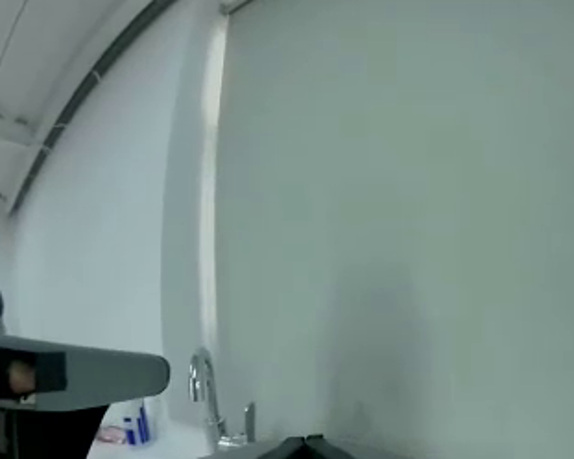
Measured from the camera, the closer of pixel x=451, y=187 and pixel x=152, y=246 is pixel x=451, y=187.
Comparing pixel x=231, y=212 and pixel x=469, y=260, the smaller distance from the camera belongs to pixel x=469, y=260.
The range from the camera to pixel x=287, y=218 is 77.2 centimeters.
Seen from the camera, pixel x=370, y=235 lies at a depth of 63.8 centimeters.
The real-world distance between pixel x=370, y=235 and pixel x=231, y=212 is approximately 44.7 centimeters.
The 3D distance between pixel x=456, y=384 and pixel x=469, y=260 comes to 26.2 centimeters.
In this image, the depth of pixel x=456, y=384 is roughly 45.1 centimeters.
